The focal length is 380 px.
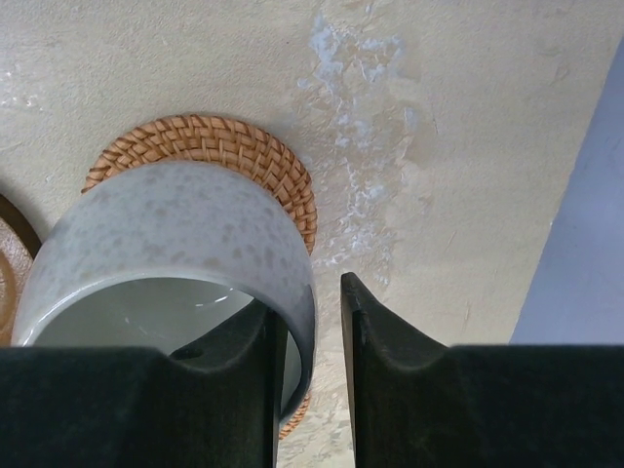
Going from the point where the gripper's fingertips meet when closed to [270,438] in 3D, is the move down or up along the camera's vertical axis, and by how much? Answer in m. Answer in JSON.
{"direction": "down", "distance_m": 0.033}

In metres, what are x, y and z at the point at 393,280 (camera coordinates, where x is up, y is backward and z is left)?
(-0.025, -0.229, -0.045)

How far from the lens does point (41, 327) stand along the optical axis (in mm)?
90

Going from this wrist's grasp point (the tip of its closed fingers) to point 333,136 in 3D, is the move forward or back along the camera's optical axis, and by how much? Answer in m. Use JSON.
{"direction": "forward", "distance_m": 0.030}

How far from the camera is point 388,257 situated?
0.220 meters

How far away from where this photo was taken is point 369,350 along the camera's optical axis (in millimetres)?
78

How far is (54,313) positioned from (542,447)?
0.324ft

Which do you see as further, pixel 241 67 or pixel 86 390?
pixel 241 67

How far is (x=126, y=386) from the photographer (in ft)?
0.109

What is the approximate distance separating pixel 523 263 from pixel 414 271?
7.8cm

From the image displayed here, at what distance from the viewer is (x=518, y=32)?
177mm

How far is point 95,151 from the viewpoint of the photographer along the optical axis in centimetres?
15.8

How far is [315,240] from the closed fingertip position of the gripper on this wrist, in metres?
0.056

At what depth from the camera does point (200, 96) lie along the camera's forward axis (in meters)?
0.158

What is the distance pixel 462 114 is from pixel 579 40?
6.7 centimetres

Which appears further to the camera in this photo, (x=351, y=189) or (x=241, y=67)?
(x=351, y=189)

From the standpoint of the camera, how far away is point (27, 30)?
135 mm

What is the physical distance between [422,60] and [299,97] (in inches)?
2.33

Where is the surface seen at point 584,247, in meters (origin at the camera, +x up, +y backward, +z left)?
(-0.005, -0.253, -0.178)

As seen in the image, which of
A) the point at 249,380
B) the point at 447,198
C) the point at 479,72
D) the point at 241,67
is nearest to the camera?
the point at 249,380

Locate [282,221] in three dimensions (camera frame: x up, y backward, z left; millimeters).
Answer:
(6, -125, 12)

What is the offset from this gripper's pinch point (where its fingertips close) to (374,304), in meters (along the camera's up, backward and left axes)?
(-0.003, 0.041, -0.017)

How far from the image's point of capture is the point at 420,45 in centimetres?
17.0

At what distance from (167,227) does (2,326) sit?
13.9cm

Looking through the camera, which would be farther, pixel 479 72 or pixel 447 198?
pixel 447 198

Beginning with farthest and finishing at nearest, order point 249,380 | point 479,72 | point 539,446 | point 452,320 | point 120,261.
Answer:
point 452,320, point 479,72, point 120,261, point 249,380, point 539,446

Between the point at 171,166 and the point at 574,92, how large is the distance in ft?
0.672
